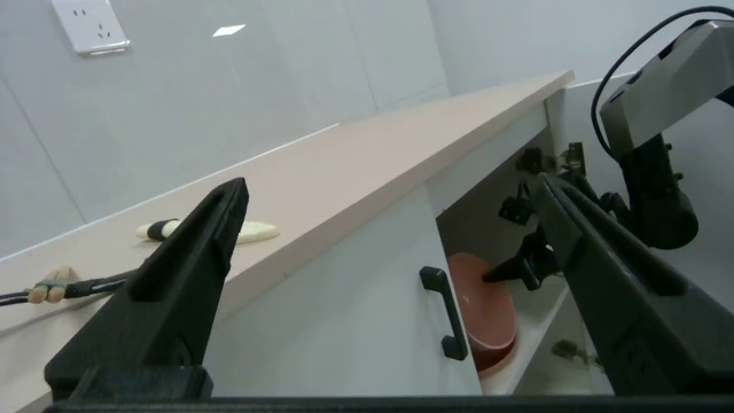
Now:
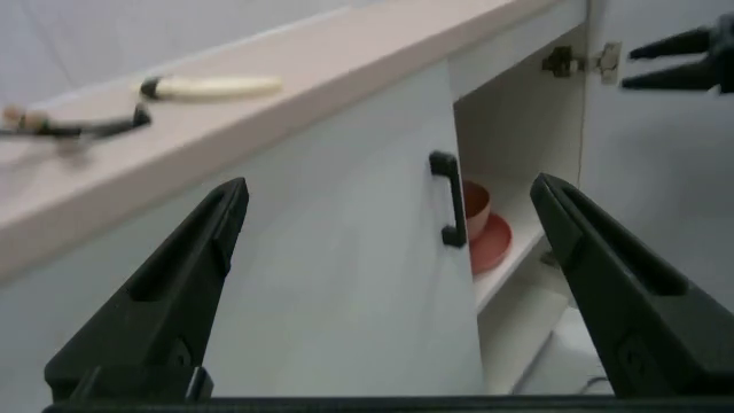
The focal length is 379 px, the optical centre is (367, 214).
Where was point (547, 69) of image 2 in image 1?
[521, 168]
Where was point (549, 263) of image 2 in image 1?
[563, 355]
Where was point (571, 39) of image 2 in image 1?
[538, 142]
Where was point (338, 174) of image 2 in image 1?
[335, 304]
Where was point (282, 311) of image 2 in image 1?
out of view
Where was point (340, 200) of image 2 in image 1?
[338, 328]
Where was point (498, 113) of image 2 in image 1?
[483, 209]
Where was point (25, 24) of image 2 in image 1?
[46, 170]
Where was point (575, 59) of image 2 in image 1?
[544, 157]
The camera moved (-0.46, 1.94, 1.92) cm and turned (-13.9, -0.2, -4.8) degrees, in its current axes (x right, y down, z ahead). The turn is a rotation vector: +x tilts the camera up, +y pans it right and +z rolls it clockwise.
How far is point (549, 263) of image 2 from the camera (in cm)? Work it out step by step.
Same point in image 1: (563, 355)
Lens distortion: small
Corrected for the turn = (563, 355) rotated by (13.9, 0.2, 4.8) degrees = (545, 272)
Parallax in y = 272 - 263 = 9 px, too small to triangulate
Depth by eye: about 79.9 cm
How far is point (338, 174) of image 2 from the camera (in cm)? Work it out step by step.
Same point in image 1: (335, 304)
Lens distortion: small
Corrected for the turn = (335, 304) rotated by (13.9, 0.2, 4.8) degrees = (334, 208)
Parallax in y = 208 - 174 = 34 px
Pixels from centre = 208 - 214 = -6 px
Depth = (focal length * move down - pixels from centre * move ahead) / parallax = (379 * 1.94 - (-6) * 1.92) / 34 = (735.26 - (-11.52)) / 34 = 746.78 / 34 = 22.0 cm
